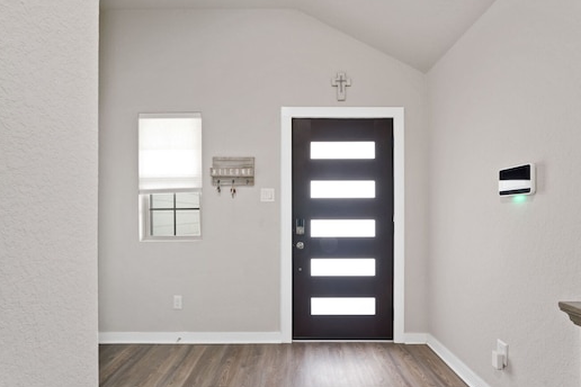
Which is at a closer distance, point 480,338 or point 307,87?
point 480,338

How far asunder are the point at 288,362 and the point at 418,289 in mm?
1422

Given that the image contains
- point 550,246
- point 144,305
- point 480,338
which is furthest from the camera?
point 144,305

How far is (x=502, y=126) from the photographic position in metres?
2.51

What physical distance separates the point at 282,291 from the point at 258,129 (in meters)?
1.54

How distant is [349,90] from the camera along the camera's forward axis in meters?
3.89

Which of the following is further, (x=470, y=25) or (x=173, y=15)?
(x=173, y=15)

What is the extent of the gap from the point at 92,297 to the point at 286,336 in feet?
9.59

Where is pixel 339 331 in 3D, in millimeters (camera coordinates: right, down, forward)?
(466, 1311, 3848)

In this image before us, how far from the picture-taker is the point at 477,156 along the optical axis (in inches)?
112

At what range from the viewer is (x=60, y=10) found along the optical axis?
0.99 m

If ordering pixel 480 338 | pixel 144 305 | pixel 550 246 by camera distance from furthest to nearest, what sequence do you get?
pixel 144 305 → pixel 480 338 → pixel 550 246

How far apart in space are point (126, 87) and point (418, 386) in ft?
11.7

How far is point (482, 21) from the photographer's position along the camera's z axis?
2.79m

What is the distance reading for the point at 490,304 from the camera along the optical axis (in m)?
2.61

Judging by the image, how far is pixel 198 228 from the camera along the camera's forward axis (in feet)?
13.3

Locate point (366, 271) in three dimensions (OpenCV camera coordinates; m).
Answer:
(0.72, 0.75, 3.88)

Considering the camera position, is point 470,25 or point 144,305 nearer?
point 470,25

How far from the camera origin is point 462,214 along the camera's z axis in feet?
10.1

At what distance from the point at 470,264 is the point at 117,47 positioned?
364cm

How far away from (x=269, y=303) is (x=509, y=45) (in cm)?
277

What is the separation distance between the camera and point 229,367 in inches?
126

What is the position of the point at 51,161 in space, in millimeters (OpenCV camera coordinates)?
(-545, -72, 943)
